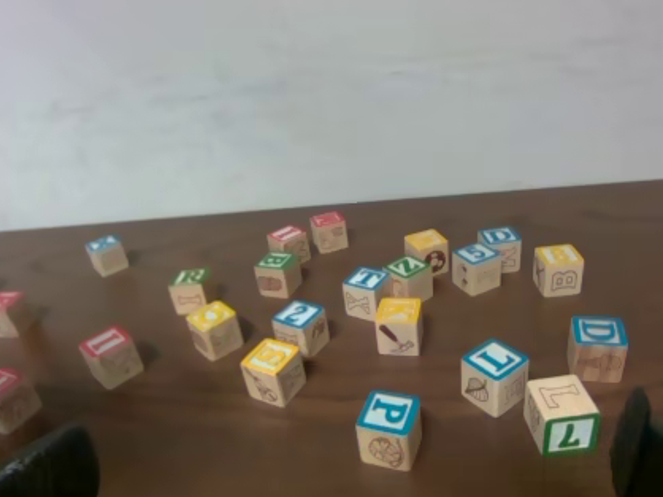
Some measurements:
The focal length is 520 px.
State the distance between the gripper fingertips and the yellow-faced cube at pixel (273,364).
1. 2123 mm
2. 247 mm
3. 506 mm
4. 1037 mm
2.
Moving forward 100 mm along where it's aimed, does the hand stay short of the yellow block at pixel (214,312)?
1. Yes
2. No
1.
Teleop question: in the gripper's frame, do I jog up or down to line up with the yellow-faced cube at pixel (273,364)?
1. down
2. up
1.
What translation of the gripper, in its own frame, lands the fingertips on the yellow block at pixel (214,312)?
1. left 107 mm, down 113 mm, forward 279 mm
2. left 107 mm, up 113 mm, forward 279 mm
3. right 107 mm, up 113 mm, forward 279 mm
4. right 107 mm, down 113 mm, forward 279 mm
1.
